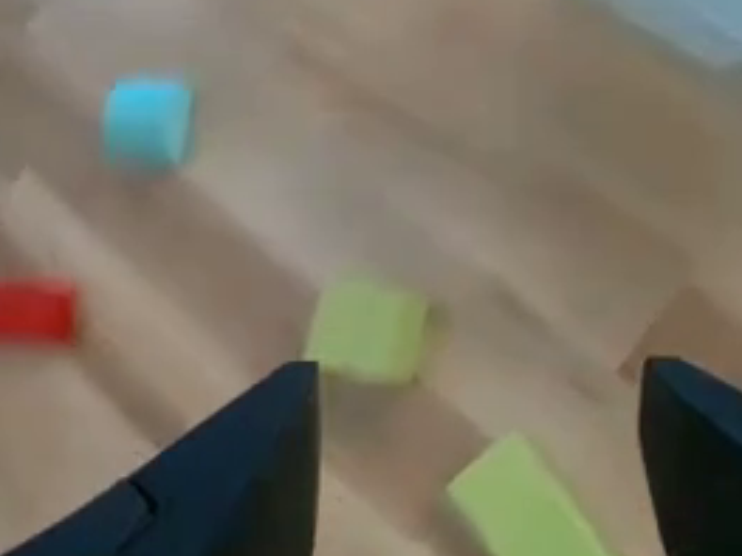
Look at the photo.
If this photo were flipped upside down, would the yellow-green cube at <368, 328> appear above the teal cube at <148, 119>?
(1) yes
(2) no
1
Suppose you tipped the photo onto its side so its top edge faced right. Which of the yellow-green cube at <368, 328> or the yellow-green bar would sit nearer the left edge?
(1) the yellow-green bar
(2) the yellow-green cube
1
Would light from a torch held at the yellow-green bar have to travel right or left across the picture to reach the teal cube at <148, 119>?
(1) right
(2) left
2
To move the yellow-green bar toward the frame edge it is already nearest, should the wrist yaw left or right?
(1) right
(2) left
2
